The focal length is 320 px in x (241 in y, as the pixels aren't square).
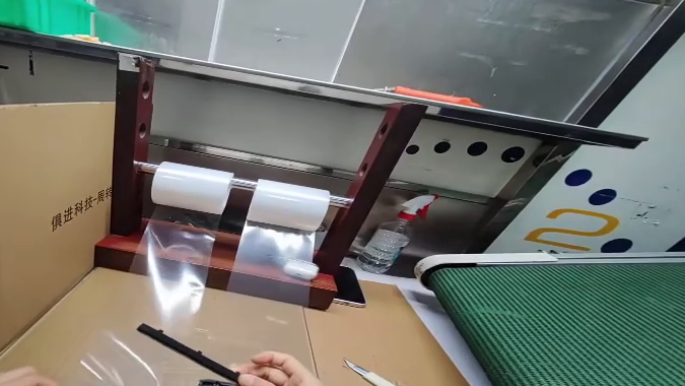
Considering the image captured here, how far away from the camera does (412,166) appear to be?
2.451 feet

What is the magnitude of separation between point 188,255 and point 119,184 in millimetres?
189

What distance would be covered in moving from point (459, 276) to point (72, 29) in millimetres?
828

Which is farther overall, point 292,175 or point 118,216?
point 292,175

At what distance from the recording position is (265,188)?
18.45 inches

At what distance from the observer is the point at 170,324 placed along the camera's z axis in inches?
12.51

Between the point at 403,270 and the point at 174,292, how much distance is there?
555mm

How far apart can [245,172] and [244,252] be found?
298 mm

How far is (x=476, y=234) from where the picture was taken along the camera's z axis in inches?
32.06

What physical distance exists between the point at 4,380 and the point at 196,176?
14.68 inches

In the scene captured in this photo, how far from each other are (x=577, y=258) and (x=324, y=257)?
0.404 metres

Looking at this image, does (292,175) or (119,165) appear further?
(292,175)

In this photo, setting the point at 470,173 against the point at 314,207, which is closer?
the point at 314,207

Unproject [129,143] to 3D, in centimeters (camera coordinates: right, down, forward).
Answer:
(-29.6, -10.1, 40.7)

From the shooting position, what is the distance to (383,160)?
484mm

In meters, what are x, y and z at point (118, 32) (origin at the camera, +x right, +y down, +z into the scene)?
(-0.386, -0.378, 0.529)

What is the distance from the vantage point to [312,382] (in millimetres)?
256

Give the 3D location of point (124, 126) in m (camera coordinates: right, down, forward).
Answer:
(-0.295, -0.130, 0.397)

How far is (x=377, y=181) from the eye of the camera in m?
0.496

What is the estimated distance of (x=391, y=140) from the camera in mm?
476

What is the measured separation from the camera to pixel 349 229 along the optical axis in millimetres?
515
